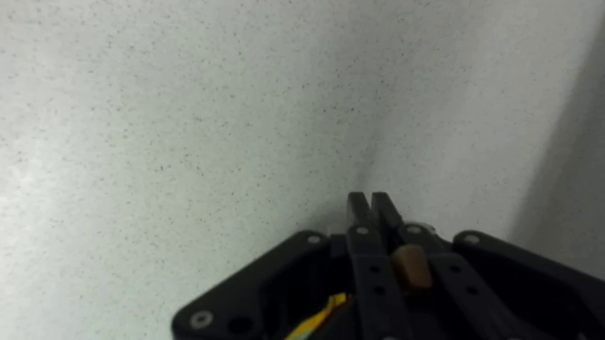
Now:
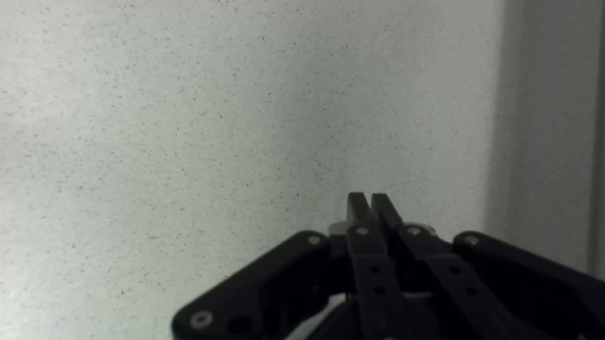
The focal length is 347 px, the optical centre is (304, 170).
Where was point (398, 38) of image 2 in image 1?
out of view
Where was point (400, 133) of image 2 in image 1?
[474, 67]
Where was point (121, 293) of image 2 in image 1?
[158, 168]
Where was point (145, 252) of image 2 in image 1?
[187, 132]
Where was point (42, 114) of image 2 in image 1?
out of view
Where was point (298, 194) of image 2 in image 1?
[352, 109]
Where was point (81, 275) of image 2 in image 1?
[121, 140]
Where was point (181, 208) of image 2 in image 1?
[231, 95]
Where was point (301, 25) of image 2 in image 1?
out of view
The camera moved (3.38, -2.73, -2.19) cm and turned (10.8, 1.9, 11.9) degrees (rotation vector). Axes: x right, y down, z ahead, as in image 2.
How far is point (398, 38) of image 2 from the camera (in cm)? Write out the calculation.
Same point in image 1: out of view, so can't triangulate
Depth ≈ 41.0 cm
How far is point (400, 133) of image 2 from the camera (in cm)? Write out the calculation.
Same point in image 1: (474, 67)
Lens distortion: small
Corrected for the turn = (474, 67) rotated by (-10.8, -1.9, -11.9) degrees = (436, 106)
Disparity in x = 436 − 400 = 36 px
Pixels from centre = 436 − 304 = 132 px
Depth = (focal length × move right − pixels from centre × move ahead) ÷ disparity = (347 × 3.38 − 132 × (-2.19)) ÷ 36 = (1172.86 − (-289.08)) ÷ 36 = 1461.94 ÷ 36 = 40.6 cm
